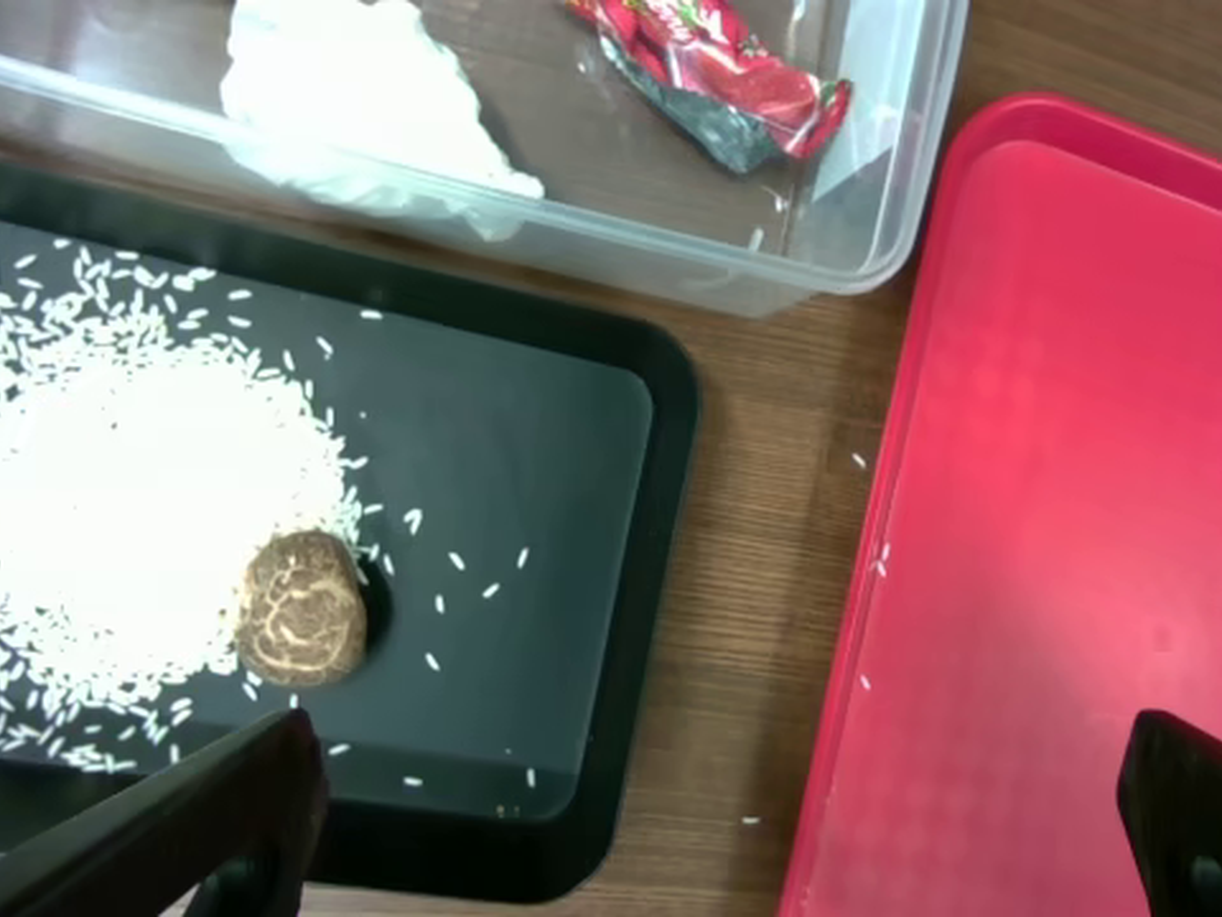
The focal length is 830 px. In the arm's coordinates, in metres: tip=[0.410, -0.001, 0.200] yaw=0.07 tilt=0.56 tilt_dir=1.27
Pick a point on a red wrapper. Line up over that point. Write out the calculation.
Red wrapper: pixel (754, 105)
Going straight down, the gripper lands at: (598, 589)
Error right in the image ≈ 0.047 m
Error up in the image ≈ 0.167 m
Image right, in the arm's axes = (cos(yaw), sin(yaw)) = (cos(0.07), sin(0.07)) = (0.998, 0.070)
Image up, in the arm's axes = (-sin(yaw), cos(yaw)) = (-0.070, 0.998)
Move = error right · image right + error up · image up = 0.047 · (0.998, 0.070) + 0.167 · (-0.070, 0.998) = (0.035, 0.170) m
Goal = tip + move = (0.410, -0.001) + (0.035, 0.170) = (0.445, 0.169) m
Distance to move = √(0.035² + 0.170²) = 0.174 m
Lined up before moving (within 0.02 m)? 0.174 ≥ 0.02, so no
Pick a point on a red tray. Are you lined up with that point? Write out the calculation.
Red tray: pixel (1190, 449)
Going straight down, the gripper lands at: (598, 589)
Error right in the image ≈ 0.255 m
Error up in the image ≈ 0.057 m
Image right, in the arm's axes = (cos(yaw), sin(yaw)) = (cos(0.07), sin(0.07)) = (0.998, 0.070)
Image up, in the arm's axes = (-sin(yaw), cos(yaw)) = (-0.070, 0.998)
Move = error right · image right + error up · image up = 0.255 · (0.998, 0.070) + 0.057 · (-0.070, 0.998) = (0.251, 0.075) m
Goal = tip + move = (0.410, -0.001) + (0.251, 0.075) = (0.661, 0.074) m
Distance to move = √(0.251² + 0.075²) = 0.262 m
Lined up (within 0.02 m)? 0.262 ≥ 0.02, so no
